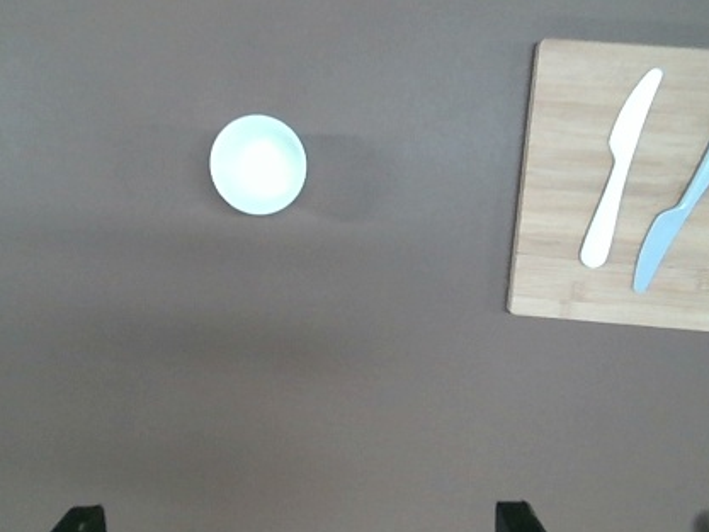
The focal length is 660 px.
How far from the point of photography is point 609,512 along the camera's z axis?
628mm

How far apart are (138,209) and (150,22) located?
0.547ft

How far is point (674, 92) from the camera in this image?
56.3cm

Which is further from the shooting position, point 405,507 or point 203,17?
point 405,507

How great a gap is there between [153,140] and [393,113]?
21.8 centimetres

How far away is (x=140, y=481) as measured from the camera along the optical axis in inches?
25.32

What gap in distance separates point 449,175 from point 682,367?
0.912ft

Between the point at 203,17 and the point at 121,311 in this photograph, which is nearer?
the point at 203,17

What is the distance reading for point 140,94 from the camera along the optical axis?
59.0 cm

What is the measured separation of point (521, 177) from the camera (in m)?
0.58

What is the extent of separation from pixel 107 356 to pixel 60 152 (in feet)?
0.64

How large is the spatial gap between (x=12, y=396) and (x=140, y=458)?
0.14 m

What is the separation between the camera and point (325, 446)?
2.066ft

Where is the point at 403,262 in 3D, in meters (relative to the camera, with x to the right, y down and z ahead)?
(0.045, -0.003, 0.601)

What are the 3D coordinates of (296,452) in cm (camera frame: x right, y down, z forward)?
(-5.6, 18.1, 63.2)

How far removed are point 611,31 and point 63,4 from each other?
18.92 inches

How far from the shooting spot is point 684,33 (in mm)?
563

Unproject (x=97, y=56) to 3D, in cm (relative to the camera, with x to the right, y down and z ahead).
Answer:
(-23.1, -18.8, 58.7)

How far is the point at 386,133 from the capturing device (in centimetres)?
58.6

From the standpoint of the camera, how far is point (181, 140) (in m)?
0.59

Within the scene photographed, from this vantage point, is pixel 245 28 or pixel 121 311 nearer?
pixel 245 28
